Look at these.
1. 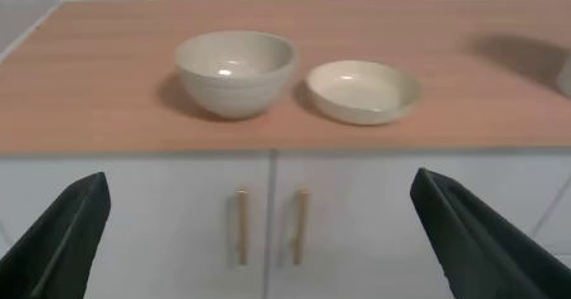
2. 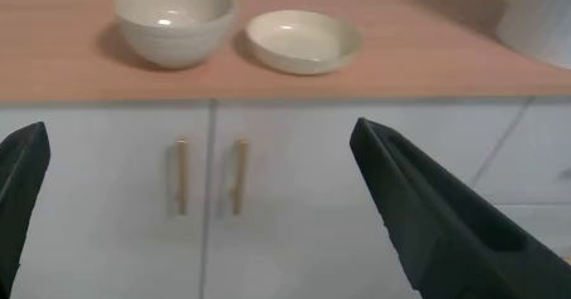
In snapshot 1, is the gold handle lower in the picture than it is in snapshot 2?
Yes.
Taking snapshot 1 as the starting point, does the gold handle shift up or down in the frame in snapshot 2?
Up.
